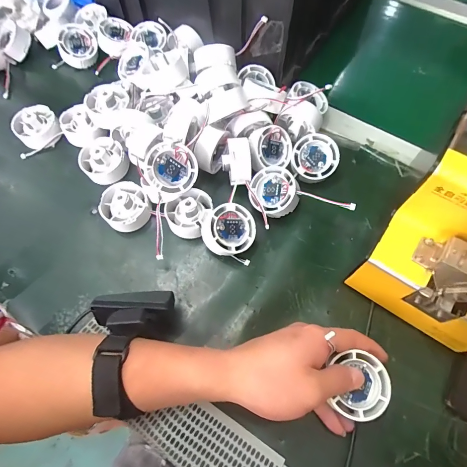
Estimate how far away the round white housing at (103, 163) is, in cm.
39.5
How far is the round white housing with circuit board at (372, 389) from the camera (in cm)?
26.5
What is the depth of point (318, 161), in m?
0.37
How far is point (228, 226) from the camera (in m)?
0.34
